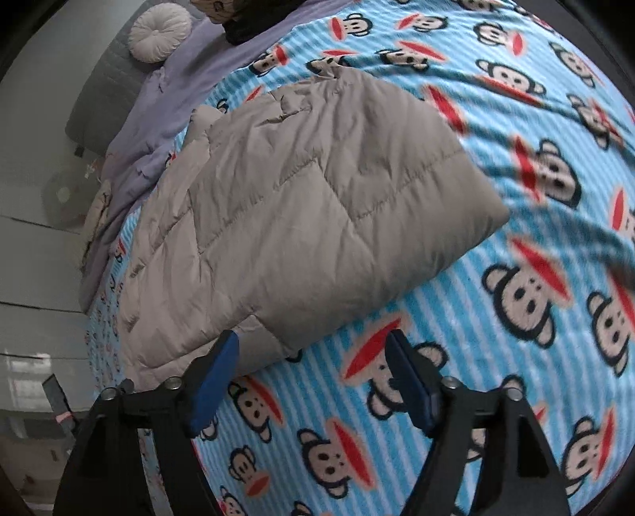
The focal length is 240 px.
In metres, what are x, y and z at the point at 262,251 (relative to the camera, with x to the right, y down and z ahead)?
(-0.031, -0.013, 0.155)

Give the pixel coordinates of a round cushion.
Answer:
[158, 31]

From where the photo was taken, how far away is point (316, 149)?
15.2 centimetres

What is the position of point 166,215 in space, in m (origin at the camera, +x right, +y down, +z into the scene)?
(-0.160, -0.062, 0.232)

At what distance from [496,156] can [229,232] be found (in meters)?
0.225

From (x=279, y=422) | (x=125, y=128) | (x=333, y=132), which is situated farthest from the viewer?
(x=125, y=128)

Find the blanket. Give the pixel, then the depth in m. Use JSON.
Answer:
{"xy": [515, 318], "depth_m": 0.130}

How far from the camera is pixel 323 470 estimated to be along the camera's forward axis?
0.582 ft

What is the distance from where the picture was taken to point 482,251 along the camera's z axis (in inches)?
5.89

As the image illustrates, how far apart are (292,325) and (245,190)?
104 mm

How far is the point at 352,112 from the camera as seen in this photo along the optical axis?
0.486 ft

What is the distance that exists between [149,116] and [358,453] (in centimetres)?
106.8

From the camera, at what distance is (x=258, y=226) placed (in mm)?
162

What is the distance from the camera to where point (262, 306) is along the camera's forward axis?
0.154 meters

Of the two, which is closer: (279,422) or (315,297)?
(315,297)

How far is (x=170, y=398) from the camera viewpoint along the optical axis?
6.5 cm

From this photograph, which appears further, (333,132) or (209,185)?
(209,185)

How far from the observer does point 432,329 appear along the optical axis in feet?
0.533

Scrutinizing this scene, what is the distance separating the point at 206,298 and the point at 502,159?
26.3 centimetres
